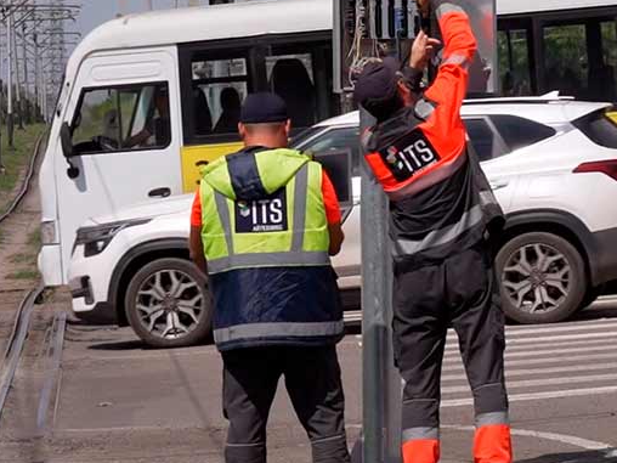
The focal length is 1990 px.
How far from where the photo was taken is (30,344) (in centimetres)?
1759

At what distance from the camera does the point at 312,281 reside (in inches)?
313

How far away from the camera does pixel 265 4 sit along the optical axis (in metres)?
19.6

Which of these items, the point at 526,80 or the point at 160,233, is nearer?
the point at 160,233

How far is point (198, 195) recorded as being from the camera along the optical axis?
822 cm

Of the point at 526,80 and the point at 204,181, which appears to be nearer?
the point at 204,181

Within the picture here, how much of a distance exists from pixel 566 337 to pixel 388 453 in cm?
649

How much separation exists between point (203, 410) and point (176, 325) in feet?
12.4

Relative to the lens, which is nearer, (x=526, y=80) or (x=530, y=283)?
(x=530, y=283)

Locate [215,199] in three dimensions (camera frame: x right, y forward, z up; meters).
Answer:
(-0.38, 8.05, 0.13)

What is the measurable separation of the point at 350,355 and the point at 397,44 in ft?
21.8

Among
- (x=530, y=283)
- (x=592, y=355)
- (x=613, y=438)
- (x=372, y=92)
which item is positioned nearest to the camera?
(x=372, y=92)

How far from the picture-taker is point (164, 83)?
19.8 metres

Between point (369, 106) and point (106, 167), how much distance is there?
11999 millimetres

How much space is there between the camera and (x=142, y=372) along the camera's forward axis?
15.0m

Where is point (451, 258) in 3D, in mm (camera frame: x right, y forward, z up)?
(576, 8000, -108)

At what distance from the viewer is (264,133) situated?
26.6 ft

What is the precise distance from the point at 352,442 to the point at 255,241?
10.9ft

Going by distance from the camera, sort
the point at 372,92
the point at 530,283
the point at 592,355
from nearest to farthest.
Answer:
the point at 372,92, the point at 592,355, the point at 530,283

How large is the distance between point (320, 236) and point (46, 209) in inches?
481

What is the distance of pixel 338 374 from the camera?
8.14m

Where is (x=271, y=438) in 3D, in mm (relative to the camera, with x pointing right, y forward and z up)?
(-208, 11222, -1164)

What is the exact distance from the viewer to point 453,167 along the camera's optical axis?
8061 mm
